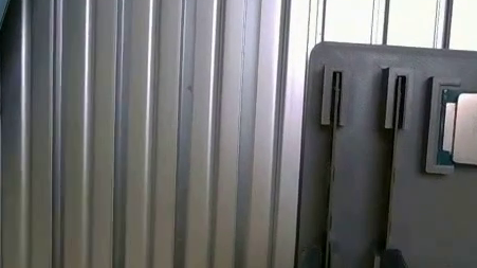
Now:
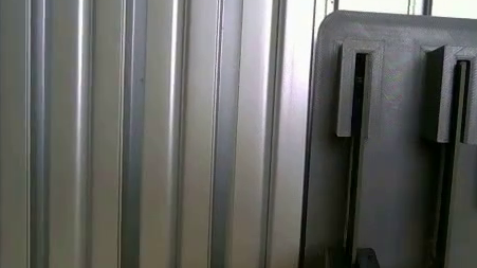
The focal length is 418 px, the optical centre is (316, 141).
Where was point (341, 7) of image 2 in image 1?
[325, 39]
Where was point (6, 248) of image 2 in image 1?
[98, 202]
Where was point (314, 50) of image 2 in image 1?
[307, 67]
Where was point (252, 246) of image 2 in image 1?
[265, 201]
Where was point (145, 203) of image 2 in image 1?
[193, 172]
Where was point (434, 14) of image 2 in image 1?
[388, 43]
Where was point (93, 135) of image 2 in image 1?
[158, 125]
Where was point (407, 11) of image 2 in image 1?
[370, 41]
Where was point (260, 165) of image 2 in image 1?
[271, 145]
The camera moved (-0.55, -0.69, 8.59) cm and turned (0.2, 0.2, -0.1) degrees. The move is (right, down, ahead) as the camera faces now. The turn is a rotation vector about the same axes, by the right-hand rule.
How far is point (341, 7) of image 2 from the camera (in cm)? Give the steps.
In image 1: (325, 39)
Lens distortion: small
Corrected for the turn = (325, 39) rotated by (-0.2, -0.2, 0.1) degrees = (324, 41)
Disparity in y = 41 - 7 = 34 px
Pixels from centre = 41 - 141 = -100 px
Depth = (focal length * move down - pixels from centre * move ahead) / disparity = (418 * (-0.69) - (-100) * 8.59) / 34 = (-288.42 - (-859)) / 34 = 570.58 / 34 = 16.8 cm
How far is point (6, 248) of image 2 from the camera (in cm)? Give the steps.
In image 1: (98, 202)
Lens distortion: small
Corrected for the turn = (98, 202) rotated by (-0.2, -0.2, 0.1) degrees = (96, 203)
Disparity in x = 96 - 6 = 90 px
Pixels from centre = 96 - 316 = -220 px
Depth = (focal length * move right - pixels from centre * move ahead) / disparity = (418 * (-0.55) - (-220) * 8.59) / 90 = (-229.9 - (-1889.8)) / 90 = 1659.9 / 90 = 18.4 cm
